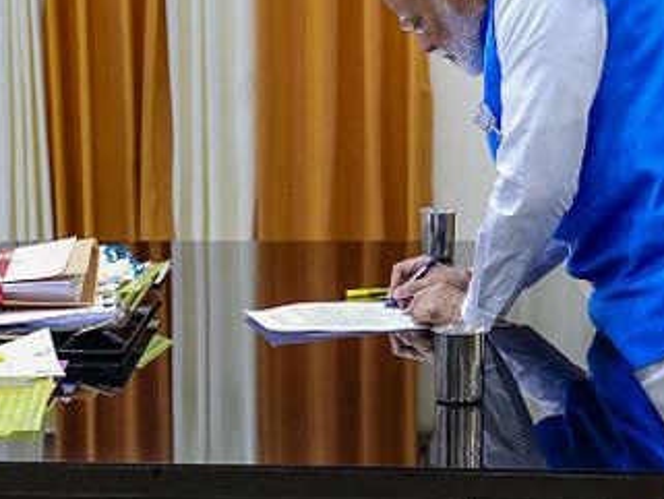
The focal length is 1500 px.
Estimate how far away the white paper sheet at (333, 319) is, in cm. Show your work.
Edge pixels: (246, 316), (412, 318)
Physical span: about 23.5 cm
Apparent span = sqrt((412 - 246)^2 + (318 - 316)^2) = 166 px
Depth = focal length * physical span / apparent span = 1500 * 23.5 / 166 = 212.3 cm
